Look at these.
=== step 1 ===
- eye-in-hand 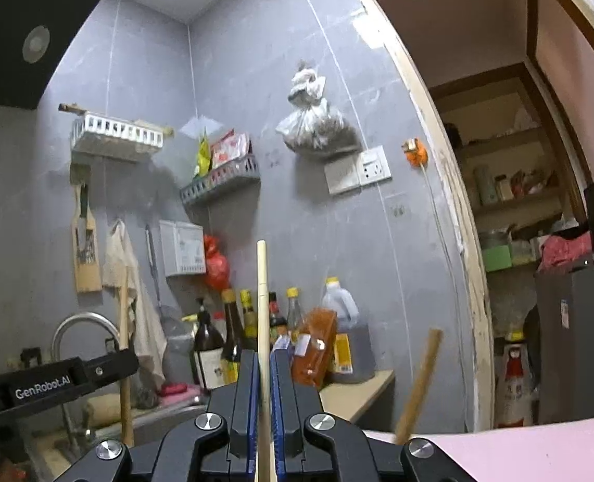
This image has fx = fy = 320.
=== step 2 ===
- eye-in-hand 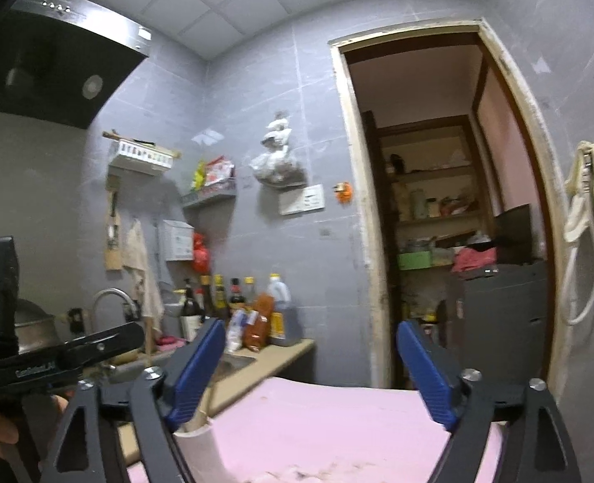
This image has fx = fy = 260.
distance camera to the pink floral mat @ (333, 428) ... 33.3 cm
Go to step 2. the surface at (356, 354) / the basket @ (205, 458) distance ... 72.4 cm
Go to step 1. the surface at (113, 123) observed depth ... 69.2 cm
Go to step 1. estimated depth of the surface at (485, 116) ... 172.7 cm
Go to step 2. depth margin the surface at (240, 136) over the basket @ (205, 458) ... 90.0 cm
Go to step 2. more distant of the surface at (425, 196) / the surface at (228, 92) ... the surface at (425, 196)
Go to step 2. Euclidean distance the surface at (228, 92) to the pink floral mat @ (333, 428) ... 141.0 cm
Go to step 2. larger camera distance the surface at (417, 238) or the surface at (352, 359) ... the surface at (417, 238)
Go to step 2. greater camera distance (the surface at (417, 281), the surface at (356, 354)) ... the surface at (417, 281)
